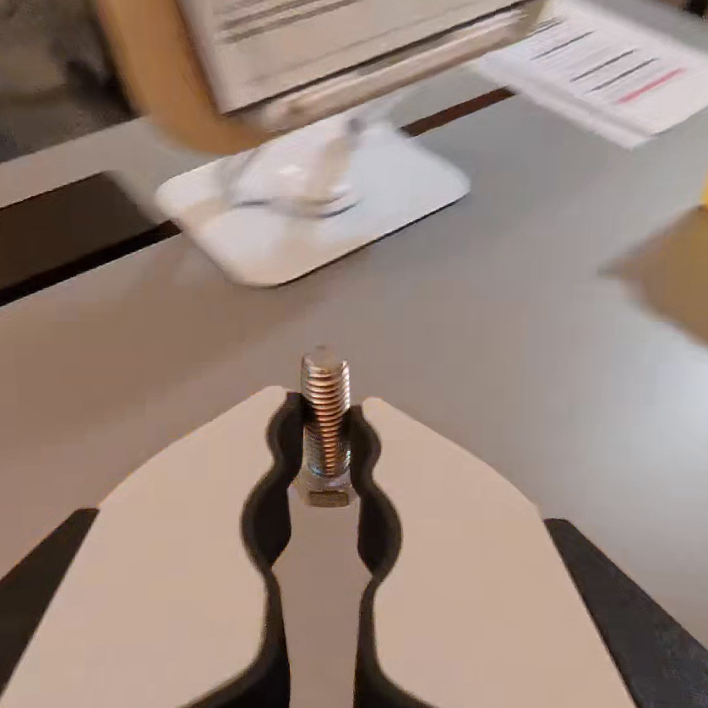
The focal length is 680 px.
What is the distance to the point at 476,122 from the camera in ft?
2.28

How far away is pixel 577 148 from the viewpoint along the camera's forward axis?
67.3cm

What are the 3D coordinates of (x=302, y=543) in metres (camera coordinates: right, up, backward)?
(-0.030, -0.108, -0.370)

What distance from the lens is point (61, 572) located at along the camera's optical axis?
0.08 m

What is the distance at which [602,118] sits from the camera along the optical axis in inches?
27.97

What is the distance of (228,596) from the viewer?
78 millimetres

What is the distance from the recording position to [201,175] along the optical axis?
0.61m

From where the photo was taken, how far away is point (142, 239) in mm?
559

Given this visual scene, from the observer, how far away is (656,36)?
2.750 ft

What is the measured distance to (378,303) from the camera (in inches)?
20.19

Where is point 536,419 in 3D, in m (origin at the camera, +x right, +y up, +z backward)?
(0.116, -0.045, -0.442)

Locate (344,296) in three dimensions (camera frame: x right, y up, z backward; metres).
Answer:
(-0.009, 0.039, -0.518)
